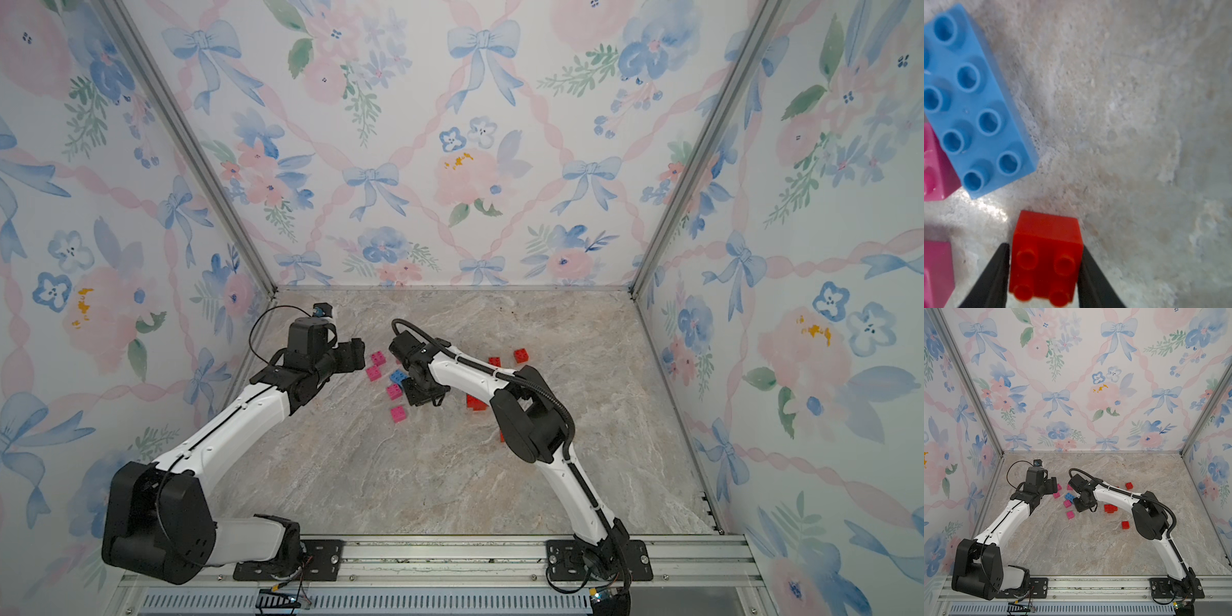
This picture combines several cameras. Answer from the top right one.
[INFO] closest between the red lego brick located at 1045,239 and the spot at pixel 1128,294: the red lego brick located at 1045,239
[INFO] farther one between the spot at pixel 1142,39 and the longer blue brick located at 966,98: the spot at pixel 1142,39
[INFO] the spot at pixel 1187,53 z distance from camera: 8.8 centimetres
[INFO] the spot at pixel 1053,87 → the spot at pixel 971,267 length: 10.7 centimetres
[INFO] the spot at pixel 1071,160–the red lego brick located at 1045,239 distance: 3.7 centimetres
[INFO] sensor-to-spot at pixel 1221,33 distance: 8.8 centimetres
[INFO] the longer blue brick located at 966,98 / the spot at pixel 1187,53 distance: 9.7 centimetres
